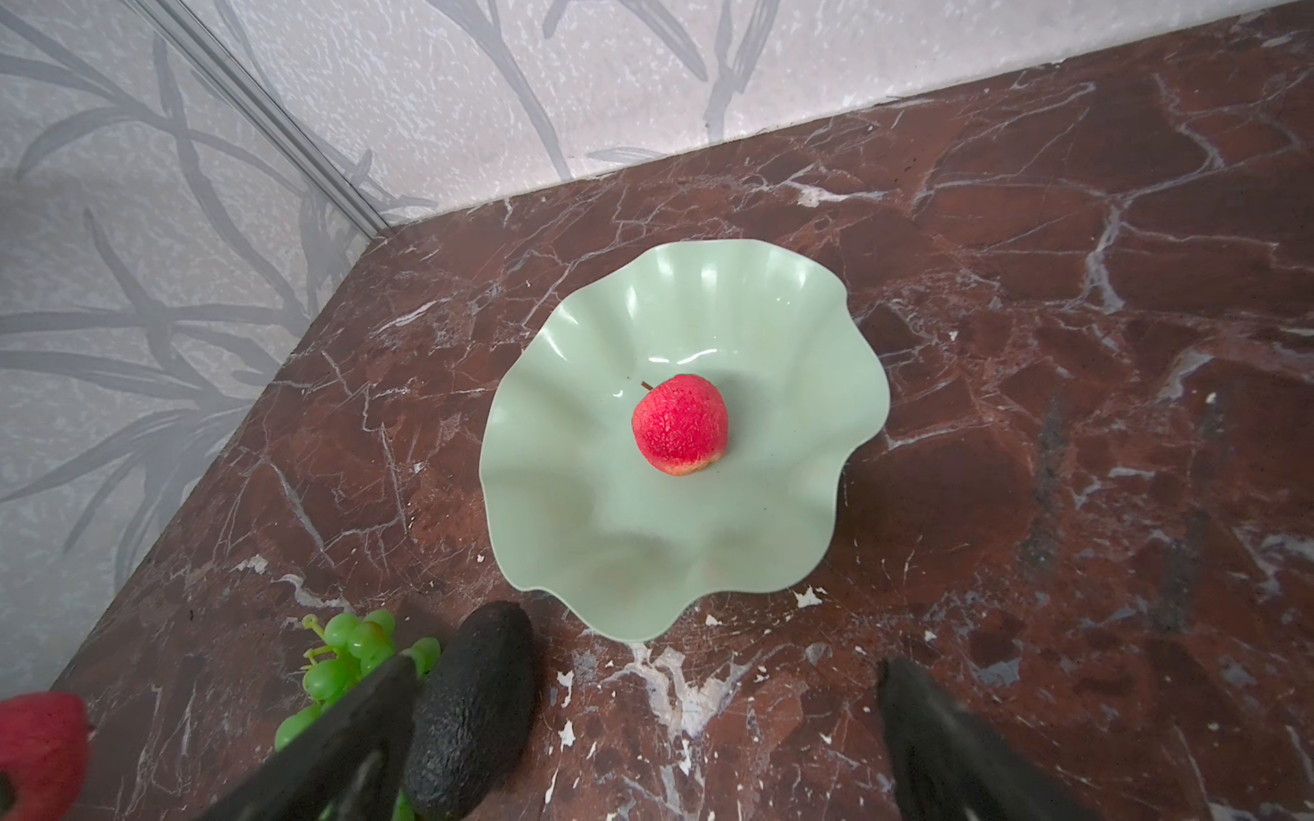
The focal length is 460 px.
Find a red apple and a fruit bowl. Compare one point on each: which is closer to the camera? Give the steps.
Red apple: pixel (681, 420), depth ~ 25.0 cm
Fruit bowl: pixel (632, 540), depth ~ 27.6 cm
Compare the depths: 25.0 < 27.6
Closer: red apple
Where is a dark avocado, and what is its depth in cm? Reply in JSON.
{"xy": [481, 688], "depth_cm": 22.5}
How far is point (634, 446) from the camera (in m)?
0.31
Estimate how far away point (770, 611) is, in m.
0.23
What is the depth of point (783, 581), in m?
0.18
